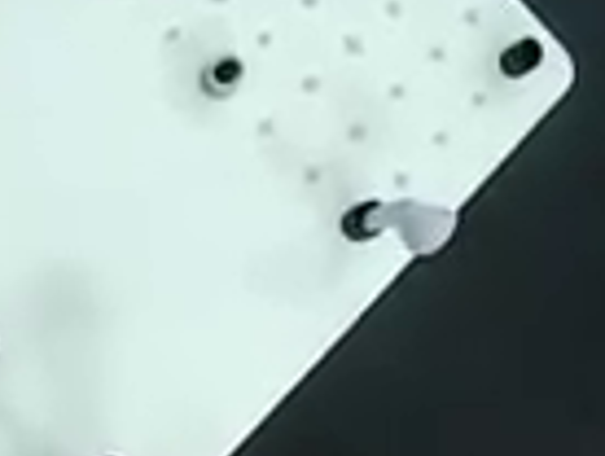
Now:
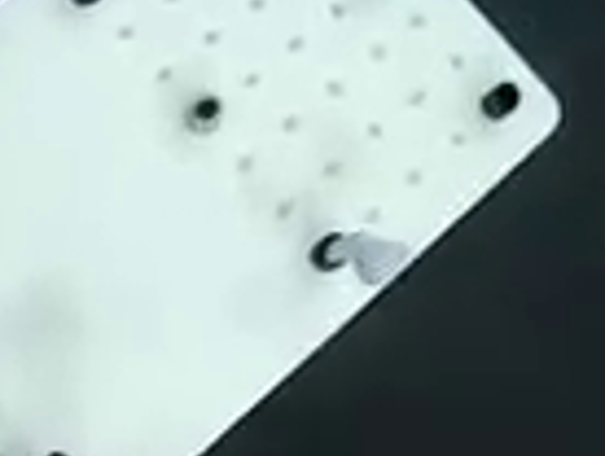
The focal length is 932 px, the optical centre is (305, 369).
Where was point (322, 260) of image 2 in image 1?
[356, 228]
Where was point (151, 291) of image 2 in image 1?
[176, 271]
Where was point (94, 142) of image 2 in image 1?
[102, 111]
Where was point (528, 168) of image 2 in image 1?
[548, 127]
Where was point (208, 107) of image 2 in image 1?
[226, 68]
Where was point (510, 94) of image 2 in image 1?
[530, 50]
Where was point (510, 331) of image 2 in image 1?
[538, 292]
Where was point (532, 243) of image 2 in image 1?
[553, 201]
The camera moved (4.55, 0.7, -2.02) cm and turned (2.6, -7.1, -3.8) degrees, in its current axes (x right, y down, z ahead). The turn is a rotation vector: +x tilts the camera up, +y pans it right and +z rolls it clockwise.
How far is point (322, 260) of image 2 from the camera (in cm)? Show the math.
In image 1: (356, 228)
Lens distortion: small
With the camera's turn undone = (356, 228) rotated by (-2.6, 7.1, 3.8) degrees = (481, 277)
Shift in x = 481 − 322 = 159 px
Pixels from centre = 481 − 305 = 176 px
Depth = (focal length × move right − pixels from centre × move ahead) ÷ shift = (932 × 4.55 − 176 × (-2.02)) ÷ 159 = (4240.6 − (-355.52)) ÷ 159 = 4596.12 ÷ 159 = 28.9 cm
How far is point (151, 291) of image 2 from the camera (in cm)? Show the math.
In image 1: (176, 271)
Lens distortion: small
With the camera's turn undone = (176, 271) rotated by (-2.6, 7.1, 3.8) degrees = (298, 310)
Shift in x = 298 − 151 = 147 px
Pixels from centre = 298 − 305 = -7 px
Depth = (focal length × move right − pixels from centre × move ahead) ÷ shift = (932 × 4.55 − (-7) × (-2.02)) ÷ 147 = (4240.6 − 14.14) ÷ 147 = 4226.46 ÷ 147 = 28.8 cm
